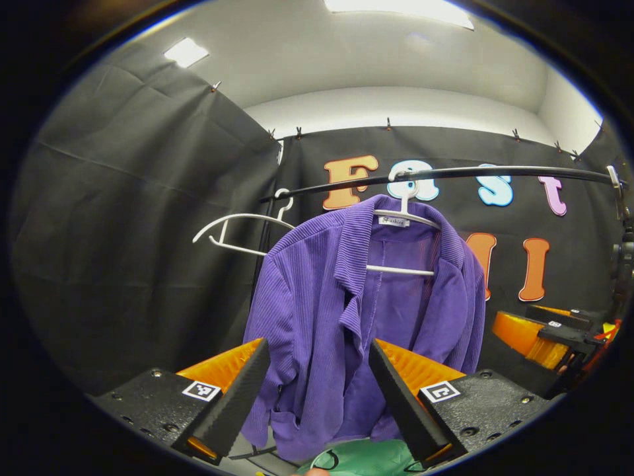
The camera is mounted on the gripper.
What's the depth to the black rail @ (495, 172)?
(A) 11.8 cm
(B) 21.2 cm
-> B
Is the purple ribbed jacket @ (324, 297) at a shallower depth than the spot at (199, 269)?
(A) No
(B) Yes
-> B
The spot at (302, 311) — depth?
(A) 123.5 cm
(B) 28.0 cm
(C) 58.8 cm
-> B
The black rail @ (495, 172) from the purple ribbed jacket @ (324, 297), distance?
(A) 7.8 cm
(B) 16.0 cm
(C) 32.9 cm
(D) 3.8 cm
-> C
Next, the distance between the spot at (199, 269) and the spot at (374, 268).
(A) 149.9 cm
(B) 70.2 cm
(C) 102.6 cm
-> B
